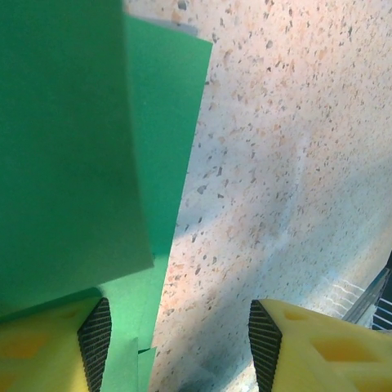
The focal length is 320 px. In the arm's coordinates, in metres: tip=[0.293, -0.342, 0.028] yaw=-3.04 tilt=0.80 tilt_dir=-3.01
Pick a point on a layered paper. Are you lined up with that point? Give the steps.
Layered paper: pixel (44, 147)
Where the gripper would land if lowered straight down: (144, 286)
Error right in the image: about -0.023 m
Error up in the image: about 0.053 m
Image right, in the arm's axes = (cos(yaw), sin(yaw)) = (cos(-3.04), sin(-3.04)) = (-0.995, -0.101)
Image up, in the arm's axes = (-sin(yaw), cos(yaw)) = (0.101, -0.995)
Move = error right * image right + error up * image up = -0.023 * (-0.995, -0.101) + 0.053 * (0.101, -0.995) = (0.028, -0.050) m
Target = tip + move = (0.293, -0.342) + (0.028, -0.050) = (0.321, -0.392) m
Length of the move = sqrt(0.028^2 + (-0.050)^2) = 0.057 m
Lined up (within 0.02 m)? 0.057 >= 0.02, so no
